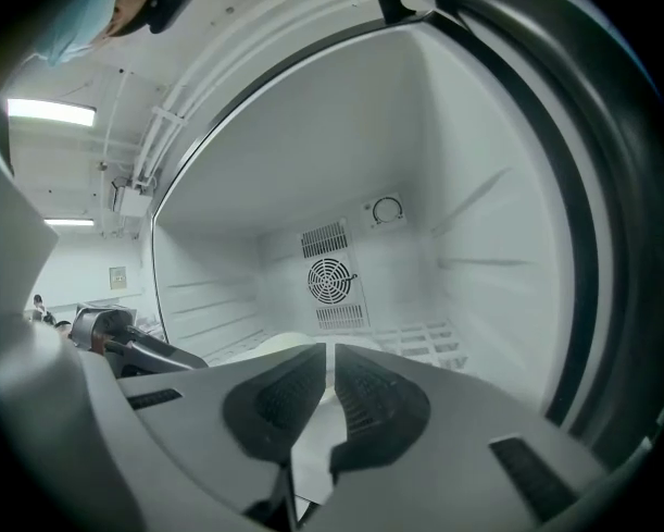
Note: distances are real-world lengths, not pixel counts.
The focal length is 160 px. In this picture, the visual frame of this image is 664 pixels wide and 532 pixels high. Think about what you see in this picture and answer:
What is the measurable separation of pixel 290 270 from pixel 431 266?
0.251 metres

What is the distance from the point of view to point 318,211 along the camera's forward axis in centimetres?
29.0

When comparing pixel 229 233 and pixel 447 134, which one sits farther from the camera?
pixel 229 233

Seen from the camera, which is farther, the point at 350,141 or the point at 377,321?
the point at 377,321

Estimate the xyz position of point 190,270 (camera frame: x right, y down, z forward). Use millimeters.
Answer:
(-232, 9, 221)

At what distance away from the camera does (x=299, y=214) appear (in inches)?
11.69

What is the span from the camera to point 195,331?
0.680ft

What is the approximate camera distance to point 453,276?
0.151 m

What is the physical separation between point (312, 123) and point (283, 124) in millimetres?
25

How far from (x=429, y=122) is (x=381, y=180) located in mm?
129

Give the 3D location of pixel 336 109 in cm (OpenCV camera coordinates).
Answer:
(0.4, -12.5, 10.1)

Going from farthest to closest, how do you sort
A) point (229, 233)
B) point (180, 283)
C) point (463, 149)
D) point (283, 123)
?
1. point (229, 233)
2. point (180, 283)
3. point (283, 123)
4. point (463, 149)

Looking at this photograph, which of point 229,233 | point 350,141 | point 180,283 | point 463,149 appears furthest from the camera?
point 229,233

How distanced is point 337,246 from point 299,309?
14.7cm

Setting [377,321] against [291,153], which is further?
[377,321]

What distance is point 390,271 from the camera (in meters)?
0.251

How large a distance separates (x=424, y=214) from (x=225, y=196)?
0.887ft

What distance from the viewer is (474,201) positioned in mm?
80

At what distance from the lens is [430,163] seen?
0.128 m

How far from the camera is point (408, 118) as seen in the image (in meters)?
0.108

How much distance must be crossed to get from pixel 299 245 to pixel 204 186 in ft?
0.620

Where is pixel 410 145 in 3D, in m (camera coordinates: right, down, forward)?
(0.086, -0.130, 0.144)

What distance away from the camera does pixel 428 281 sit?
0.751ft
